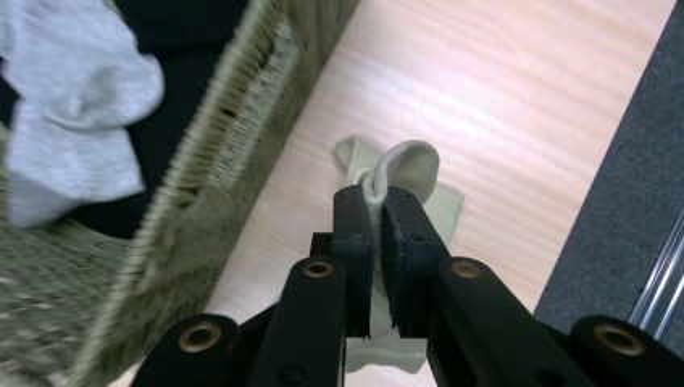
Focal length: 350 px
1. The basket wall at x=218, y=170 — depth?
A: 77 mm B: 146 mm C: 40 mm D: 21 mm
B: 146 mm
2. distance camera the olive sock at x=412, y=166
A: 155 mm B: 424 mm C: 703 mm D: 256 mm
A: 155 mm
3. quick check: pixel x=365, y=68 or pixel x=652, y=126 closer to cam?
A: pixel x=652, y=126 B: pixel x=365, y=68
B: pixel x=365, y=68
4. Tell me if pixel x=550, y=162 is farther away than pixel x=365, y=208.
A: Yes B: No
A: Yes
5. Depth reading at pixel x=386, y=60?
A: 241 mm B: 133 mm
A: 241 mm
